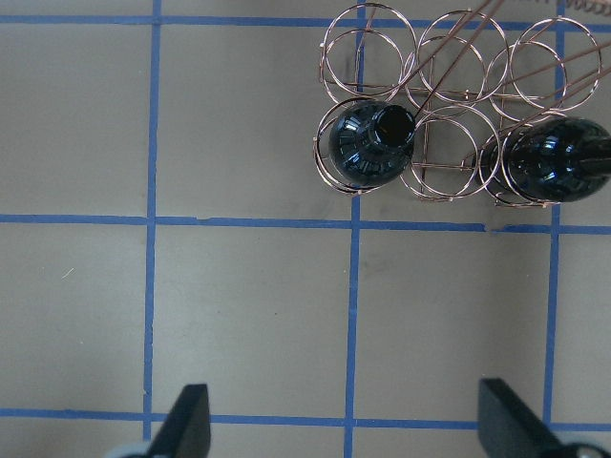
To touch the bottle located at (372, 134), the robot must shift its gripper 2.8 centimetres to the right, 10.7 centimetres up and 12.5 centimetres forward.
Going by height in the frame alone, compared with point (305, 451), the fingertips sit higher.
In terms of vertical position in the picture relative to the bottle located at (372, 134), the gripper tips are further down.
